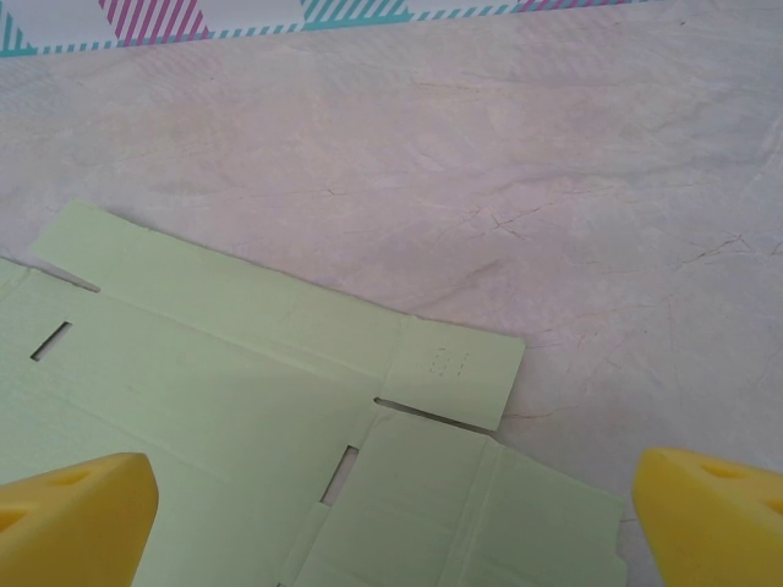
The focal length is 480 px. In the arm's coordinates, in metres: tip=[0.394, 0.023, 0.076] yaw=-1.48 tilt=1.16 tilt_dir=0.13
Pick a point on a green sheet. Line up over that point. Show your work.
Green sheet: at (213, 363)
Spot straight below the gripper: (413, 551)
Gap right in the picture ≈ -0.077 m
Gap up in the picture ≈ 0.069 m
Picture right, in the arm's axes = (cos(yaw), sin(yaw)) = (cos(-1.48), sin(-1.48)) = (0.091, -0.996)
Picture up, in the arm's axes = (-sin(yaw), cos(yaw)) = (0.996, 0.091)
Move = gap right · picture right + gap up · picture up = -0.077 · (0.091, -0.996) + 0.069 · (0.996, 0.091) = (0.062, 0.083) m
Goal = tip + move = (0.394, 0.023) + (0.062, 0.083) = (0.456, 0.106) m
Length of the move = √(0.062² + 0.083²) = 0.104 m
Lined up before moving (within 0.02 m)? 0.104 ≥ 0.02, so no
